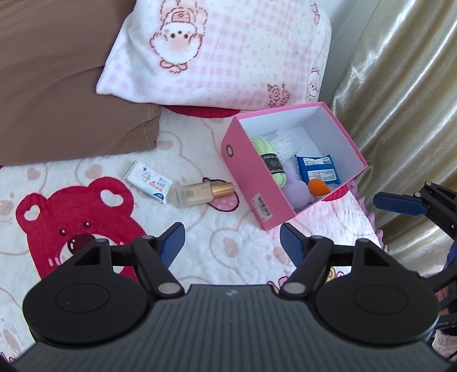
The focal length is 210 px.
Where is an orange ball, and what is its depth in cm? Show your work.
Position in the image: (317, 187)
Edges: (315, 178), (321, 196)
Apparent span = √((321 - 315)² + (196 - 178)²) = 19 px
Actual span ≈ 4.1 cm
Depth = focal length × actual span / apparent span = 210 × 4.1 / 19 = 45.3 cm
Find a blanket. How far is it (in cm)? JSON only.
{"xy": [80, 223], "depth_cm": 28.6}
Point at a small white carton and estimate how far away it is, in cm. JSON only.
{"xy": [150, 181], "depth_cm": 35.5}
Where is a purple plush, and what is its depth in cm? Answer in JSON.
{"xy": [297, 188], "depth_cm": 42.7}
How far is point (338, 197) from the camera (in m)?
0.507
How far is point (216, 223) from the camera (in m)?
0.378
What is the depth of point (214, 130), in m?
0.466
